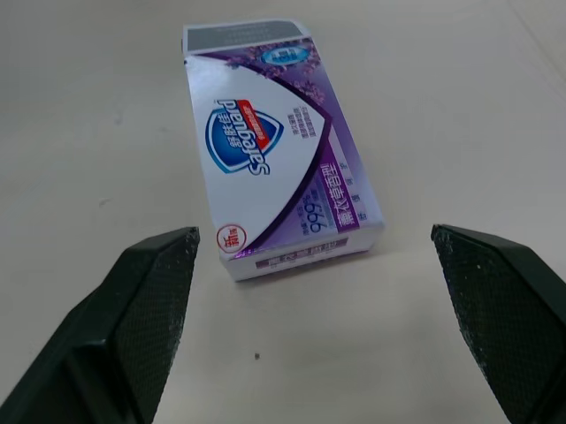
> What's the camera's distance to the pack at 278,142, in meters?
0.135 m
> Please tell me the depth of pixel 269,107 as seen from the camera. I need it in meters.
0.142 m
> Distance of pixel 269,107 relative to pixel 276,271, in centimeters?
6.9 cm
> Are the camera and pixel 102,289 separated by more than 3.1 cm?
yes
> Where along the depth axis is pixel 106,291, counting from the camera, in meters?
0.063 m
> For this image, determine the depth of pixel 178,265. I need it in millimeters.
85 mm
